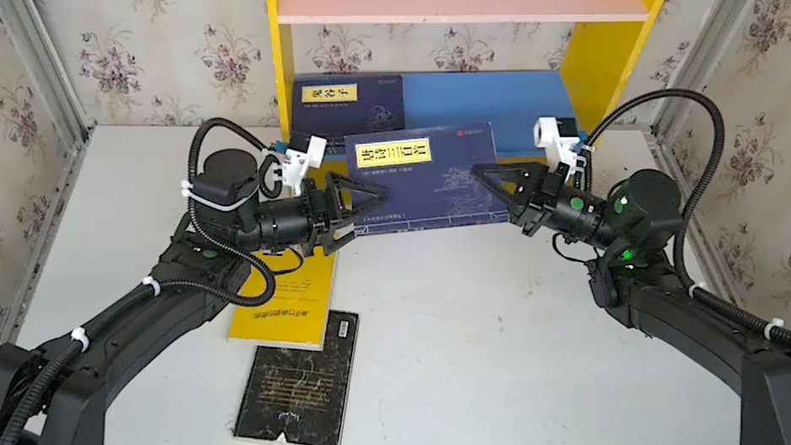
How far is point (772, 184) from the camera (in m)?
1.007
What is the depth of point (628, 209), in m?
0.651
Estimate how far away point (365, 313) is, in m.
0.977
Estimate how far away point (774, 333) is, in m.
0.505
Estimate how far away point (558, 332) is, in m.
0.972
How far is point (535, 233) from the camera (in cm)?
75.9
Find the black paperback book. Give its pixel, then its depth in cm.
(294, 396), 86.6 cm
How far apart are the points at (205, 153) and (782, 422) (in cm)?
55.8
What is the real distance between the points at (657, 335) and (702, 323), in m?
0.075
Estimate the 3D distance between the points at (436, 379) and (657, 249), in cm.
38.6
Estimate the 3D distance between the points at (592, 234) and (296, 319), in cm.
45.2
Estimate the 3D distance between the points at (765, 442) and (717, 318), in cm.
11.9
